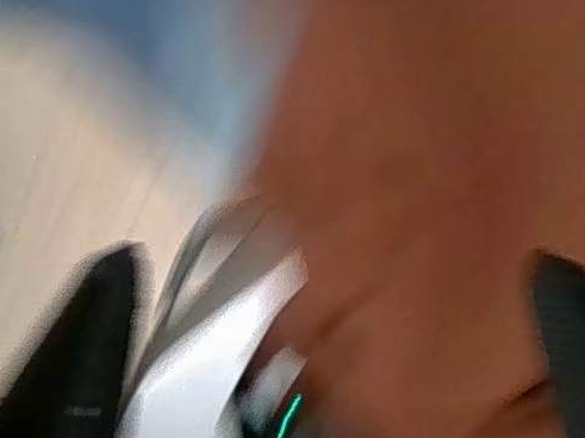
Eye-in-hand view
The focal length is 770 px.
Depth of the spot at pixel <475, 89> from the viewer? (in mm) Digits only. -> 221
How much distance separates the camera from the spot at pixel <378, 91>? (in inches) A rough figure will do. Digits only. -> 9
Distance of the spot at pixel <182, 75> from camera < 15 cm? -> no
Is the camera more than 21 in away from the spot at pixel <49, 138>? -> yes
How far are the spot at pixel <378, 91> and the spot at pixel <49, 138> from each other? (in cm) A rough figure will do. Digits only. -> 111
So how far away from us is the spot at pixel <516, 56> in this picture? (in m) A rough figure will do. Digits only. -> 0.21
